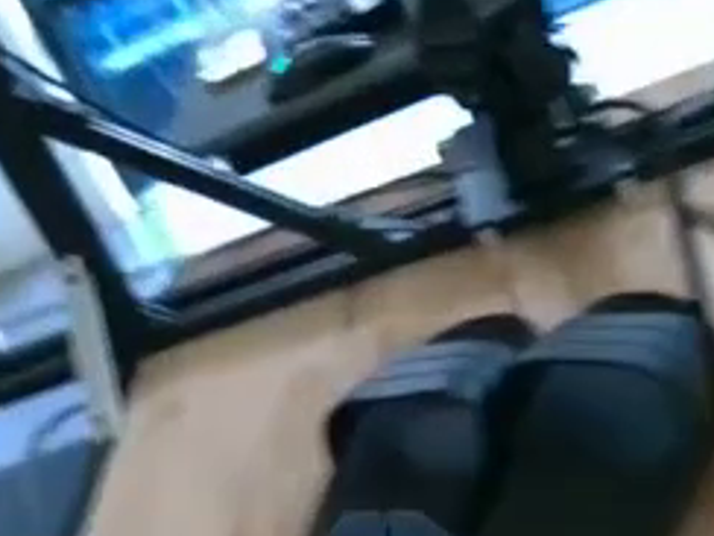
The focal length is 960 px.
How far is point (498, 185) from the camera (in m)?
0.735
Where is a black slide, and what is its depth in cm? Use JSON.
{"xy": [613, 399], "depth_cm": 45.1}
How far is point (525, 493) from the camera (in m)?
0.450
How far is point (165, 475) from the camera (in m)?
0.645
